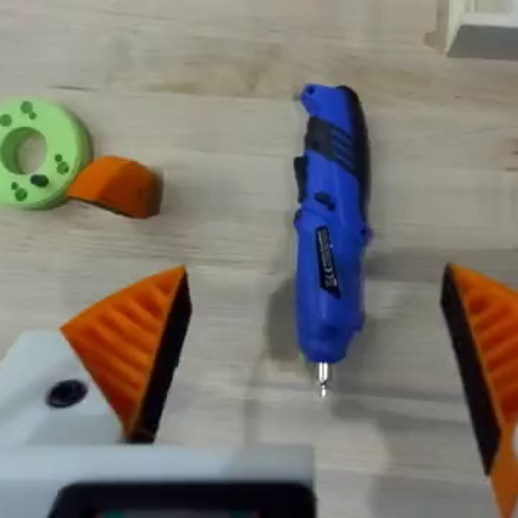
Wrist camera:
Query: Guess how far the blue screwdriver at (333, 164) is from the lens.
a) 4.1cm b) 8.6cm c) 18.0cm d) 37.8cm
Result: d
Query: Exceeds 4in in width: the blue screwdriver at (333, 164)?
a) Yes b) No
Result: b
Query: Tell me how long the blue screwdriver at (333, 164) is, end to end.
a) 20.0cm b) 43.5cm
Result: a
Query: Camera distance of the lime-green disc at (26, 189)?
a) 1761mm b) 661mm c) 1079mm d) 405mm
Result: d
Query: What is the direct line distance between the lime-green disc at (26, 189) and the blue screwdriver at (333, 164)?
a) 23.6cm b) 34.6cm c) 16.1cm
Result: a
